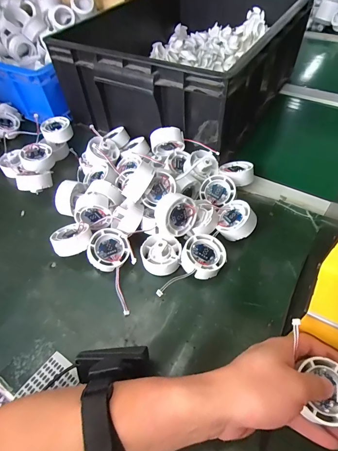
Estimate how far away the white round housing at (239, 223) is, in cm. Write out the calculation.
Opposite edges: (236, 199), (236, 241)
Actual span ~ 5.9 cm
Apparent span = 241 - 199 = 42 px
Focal length ~ 290 px
Distance = focal length * actual span / apparent span = 290 * 5.9 / 42 = 40.7 cm
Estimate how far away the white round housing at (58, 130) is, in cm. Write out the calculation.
Opposite edges: (40, 130), (72, 130)
Actual span ~ 6.2 cm
Apparent span = 72 - 40 = 32 px
Distance = focal length * actual span / apparent span = 290 * 6.2 / 32 = 56.2 cm
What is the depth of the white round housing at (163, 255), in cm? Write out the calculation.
Opposite edges: (159, 234), (159, 276)
Actual span ~ 5.7 cm
Apparent span = 276 - 234 = 42 px
Distance = focal length * actual span / apparent span = 290 * 5.7 / 42 = 39.4 cm
